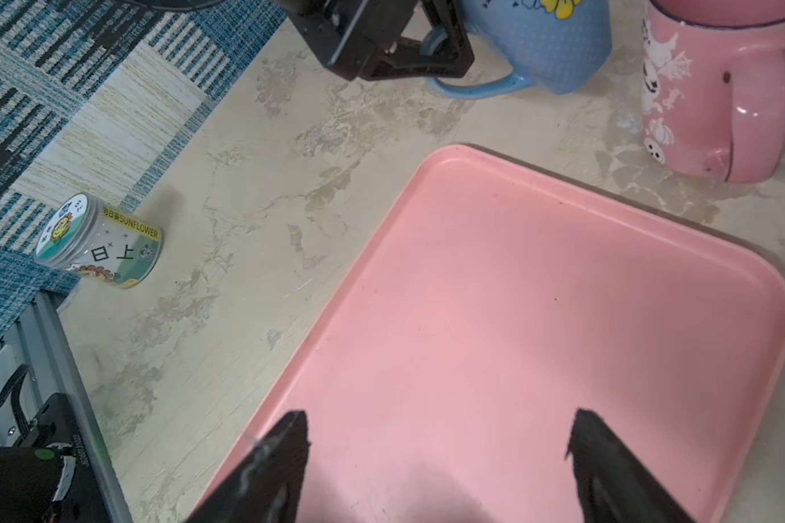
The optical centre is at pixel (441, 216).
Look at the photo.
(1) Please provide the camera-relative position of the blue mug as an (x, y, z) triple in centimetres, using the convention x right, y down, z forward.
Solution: (6.0, -10.2, 20.8)
